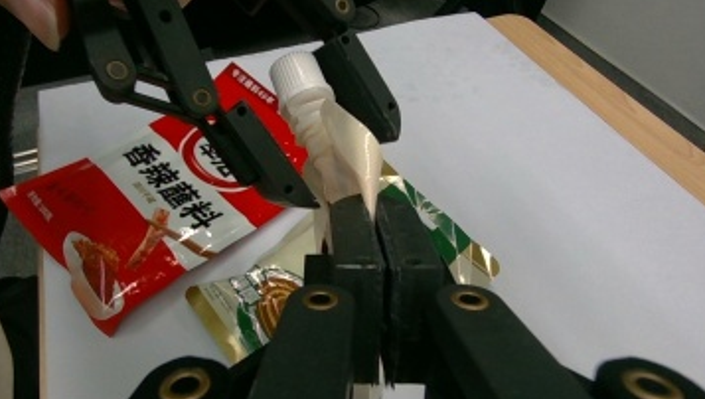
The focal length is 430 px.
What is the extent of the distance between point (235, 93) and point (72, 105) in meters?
0.156

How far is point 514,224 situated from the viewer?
342 millimetres

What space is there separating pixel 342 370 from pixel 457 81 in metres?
0.439

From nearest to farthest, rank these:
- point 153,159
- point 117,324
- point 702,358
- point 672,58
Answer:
point 117,324 < point 702,358 < point 153,159 < point 672,58

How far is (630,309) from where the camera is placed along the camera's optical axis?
0.302 metres

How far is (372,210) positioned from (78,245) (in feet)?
0.904

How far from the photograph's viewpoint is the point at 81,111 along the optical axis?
1.271ft

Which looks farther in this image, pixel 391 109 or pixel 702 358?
pixel 702 358

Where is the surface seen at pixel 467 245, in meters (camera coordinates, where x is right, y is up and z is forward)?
(0.080, -0.032, 0.304)

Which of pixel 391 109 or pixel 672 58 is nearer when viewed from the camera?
pixel 391 109

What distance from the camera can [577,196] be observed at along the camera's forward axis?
365mm

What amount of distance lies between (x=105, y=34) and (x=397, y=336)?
0.109m

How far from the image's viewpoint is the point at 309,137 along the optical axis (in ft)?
0.386

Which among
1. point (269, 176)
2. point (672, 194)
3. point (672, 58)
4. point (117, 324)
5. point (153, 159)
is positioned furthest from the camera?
point (672, 58)

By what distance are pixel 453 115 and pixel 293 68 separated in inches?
12.76

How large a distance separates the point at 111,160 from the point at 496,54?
41.1cm

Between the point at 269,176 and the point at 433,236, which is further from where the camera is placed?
the point at 433,236

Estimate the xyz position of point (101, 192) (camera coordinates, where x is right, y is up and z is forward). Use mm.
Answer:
(-192, 5, 318)

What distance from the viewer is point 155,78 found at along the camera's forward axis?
12.4cm

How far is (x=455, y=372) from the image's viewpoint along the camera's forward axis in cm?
6.1

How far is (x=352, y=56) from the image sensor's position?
0.147 m

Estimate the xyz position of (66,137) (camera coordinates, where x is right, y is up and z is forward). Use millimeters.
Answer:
(-253, 55, 364)

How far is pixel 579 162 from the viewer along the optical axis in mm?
390
